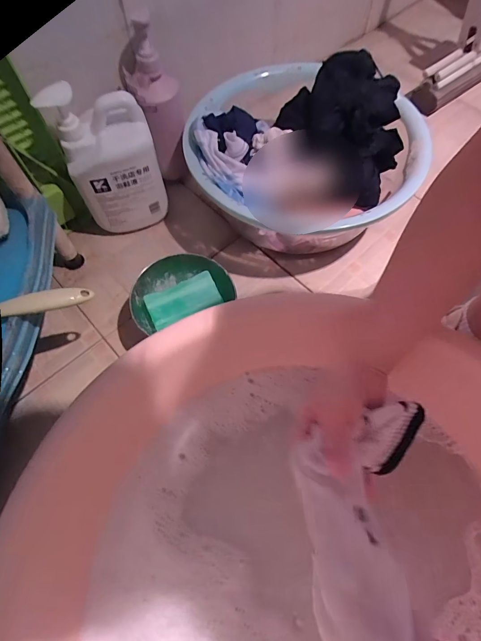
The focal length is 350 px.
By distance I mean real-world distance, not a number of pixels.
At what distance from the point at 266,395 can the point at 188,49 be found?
2.637ft

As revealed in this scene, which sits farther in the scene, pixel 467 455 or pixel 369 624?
pixel 467 455

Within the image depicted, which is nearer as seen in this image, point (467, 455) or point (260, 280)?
point (467, 455)

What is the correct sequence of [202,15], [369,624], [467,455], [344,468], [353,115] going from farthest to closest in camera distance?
1. [202,15]
2. [353,115]
3. [467,455]
4. [344,468]
5. [369,624]

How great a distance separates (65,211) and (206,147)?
28.6 cm

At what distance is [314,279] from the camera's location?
608 mm

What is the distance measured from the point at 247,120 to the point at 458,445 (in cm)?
60.8

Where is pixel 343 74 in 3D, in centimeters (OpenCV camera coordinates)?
(15.9, -38.2, 54.7)

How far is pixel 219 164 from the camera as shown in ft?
1.758

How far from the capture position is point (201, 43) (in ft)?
2.531

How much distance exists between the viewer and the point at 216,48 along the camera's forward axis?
0.806 m

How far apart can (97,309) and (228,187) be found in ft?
0.948

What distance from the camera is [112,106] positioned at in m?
0.503

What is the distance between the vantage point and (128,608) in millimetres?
351

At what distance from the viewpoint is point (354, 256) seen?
0.623 meters

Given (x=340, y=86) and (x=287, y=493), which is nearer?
(x=287, y=493)

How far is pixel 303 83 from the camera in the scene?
0.710m

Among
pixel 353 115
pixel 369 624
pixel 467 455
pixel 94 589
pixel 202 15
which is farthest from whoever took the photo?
pixel 202 15

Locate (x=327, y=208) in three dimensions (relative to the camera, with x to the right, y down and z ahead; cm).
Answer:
(13.9, -17.8, 56.2)

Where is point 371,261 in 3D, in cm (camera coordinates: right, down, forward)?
(22.9, -10.3, 61.9)

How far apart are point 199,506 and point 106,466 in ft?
0.369

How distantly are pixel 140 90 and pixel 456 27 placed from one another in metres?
0.872

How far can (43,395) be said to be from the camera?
1.694 feet
